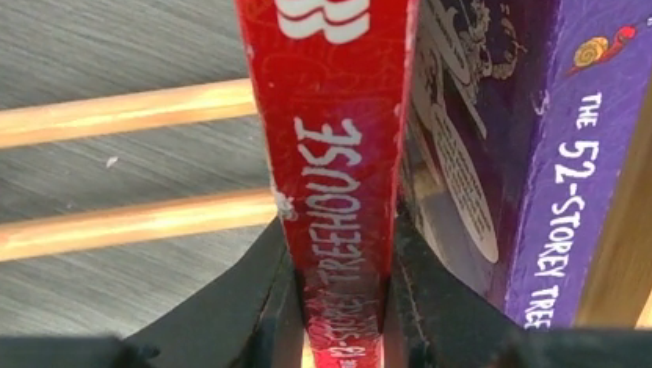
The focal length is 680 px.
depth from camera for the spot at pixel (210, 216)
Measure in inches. Around 11.0 in.
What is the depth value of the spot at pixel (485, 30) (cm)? Around 11.7 cm.
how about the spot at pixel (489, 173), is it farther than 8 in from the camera No.
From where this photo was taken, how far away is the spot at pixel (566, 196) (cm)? Around 12.3 cm.
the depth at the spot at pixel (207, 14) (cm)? Around 31.6 cm.
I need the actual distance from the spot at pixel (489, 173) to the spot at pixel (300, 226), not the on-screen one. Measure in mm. Around 51 mm.
